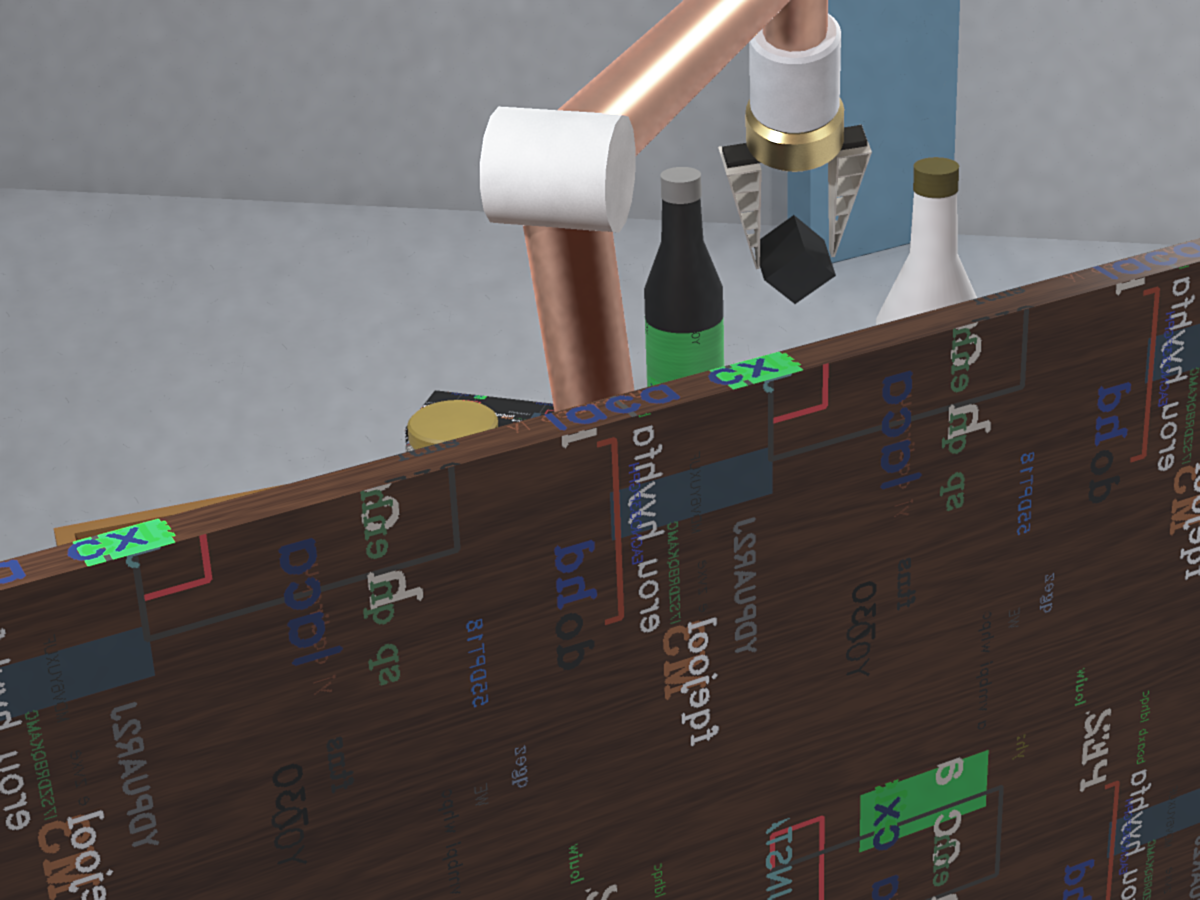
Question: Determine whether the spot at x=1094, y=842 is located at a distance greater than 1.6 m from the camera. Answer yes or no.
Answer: No

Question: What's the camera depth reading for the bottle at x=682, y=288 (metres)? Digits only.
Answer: 1.80

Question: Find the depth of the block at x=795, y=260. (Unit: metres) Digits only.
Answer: 1.79

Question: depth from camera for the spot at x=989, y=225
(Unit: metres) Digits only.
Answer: 4.10

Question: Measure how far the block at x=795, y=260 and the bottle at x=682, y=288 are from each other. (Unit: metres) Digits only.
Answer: 0.09

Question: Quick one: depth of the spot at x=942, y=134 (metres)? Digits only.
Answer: 4.02

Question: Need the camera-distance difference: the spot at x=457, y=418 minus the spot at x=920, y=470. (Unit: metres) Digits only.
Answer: 0.66

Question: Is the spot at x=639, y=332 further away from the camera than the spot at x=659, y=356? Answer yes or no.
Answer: Yes

